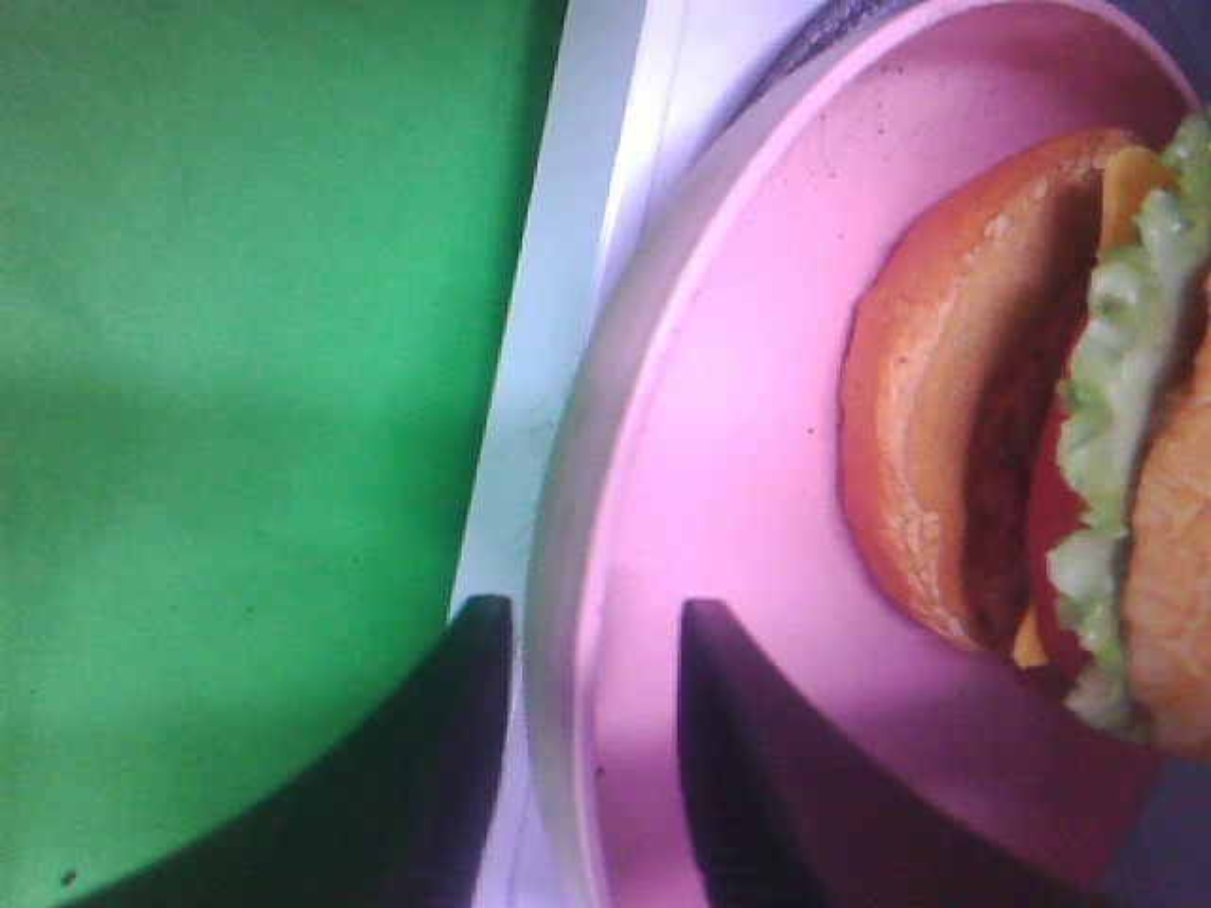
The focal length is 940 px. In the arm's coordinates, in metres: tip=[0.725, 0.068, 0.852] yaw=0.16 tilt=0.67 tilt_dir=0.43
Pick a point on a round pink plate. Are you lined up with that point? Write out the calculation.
Round pink plate: at (738, 437)
Spot straight below the gripper: (559, 637)
Error right in the picture ≈ 0.061 m
Error up in the picture ≈ 0.015 m
Picture right, in the arm's axes = (cos(yaw), sin(yaw)) = (cos(0.16), sin(0.16)) = (0.987, 0.159)
Picture up, in the arm's axes = (-sin(yaw), cos(yaw)) = (-0.159, 0.987)
Move = error right × picture right + error up × picture up = 0.061 × (0.987, 0.159) + 0.015 × (-0.159, 0.987) = (0.058, 0.025) m
Target = tip + move = (0.725, 0.068) + (0.058, 0.025) = (0.783, 0.093) m
Distance to move = √(0.058² + 0.025²) = 0.063 m
Lined up (within 0.02 m)? 0.063 ≥ 0.02, so no
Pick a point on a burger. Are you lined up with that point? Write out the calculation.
Burger: at (965, 437)
Spot straight below the gripper: (559, 637)
Error right in the picture ≈ 0.096 m
Error up in the picture ≈ 0.015 m
Picture right, in the arm's axes = (cos(yaw), sin(yaw)) = (cos(0.16), sin(0.16)) = (0.987, 0.159)
Picture up, in the arm's axes = (-sin(yaw), cos(yaw)) = (-0.159, 0.987)
Move = error right × picture right + error up × picture up = 0.096 × (0.987, 0.159) + 0.015 × (-0.159, 0.987) = (0.092, 0.030) m
Target = tip + move = (0.725, 0.068) + (0.092, 0.030) = (0.817, 0.098) m
Distance to move = √(0.092² + 0.030²) = 0.097 m
Lined up (within 0.02 m)? 0.097 ≥ 0.02, so no
